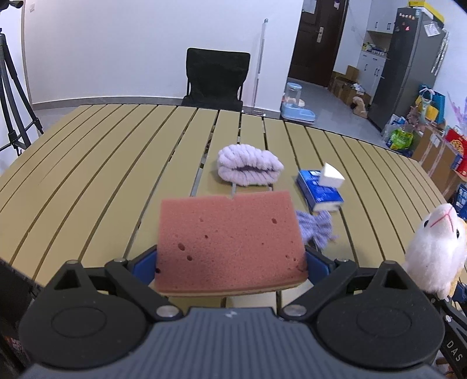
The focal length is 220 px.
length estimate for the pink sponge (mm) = 93
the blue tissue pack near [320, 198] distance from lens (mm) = 312
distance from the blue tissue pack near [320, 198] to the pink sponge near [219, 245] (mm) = 229
